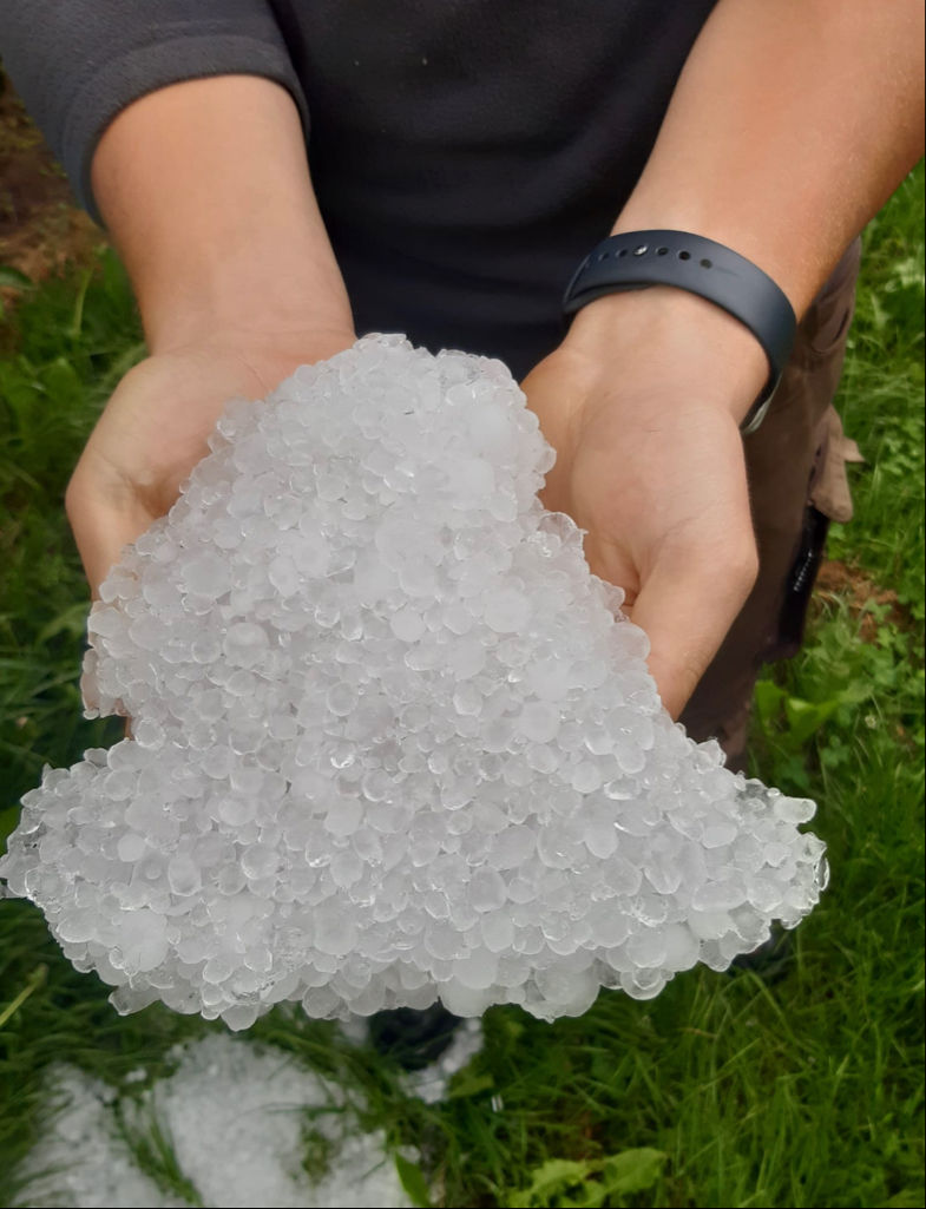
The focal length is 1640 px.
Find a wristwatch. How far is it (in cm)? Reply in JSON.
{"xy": [700, 280], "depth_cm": 57.2}
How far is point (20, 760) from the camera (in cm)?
70.3
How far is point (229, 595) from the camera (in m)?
0.534
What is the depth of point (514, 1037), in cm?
73.2
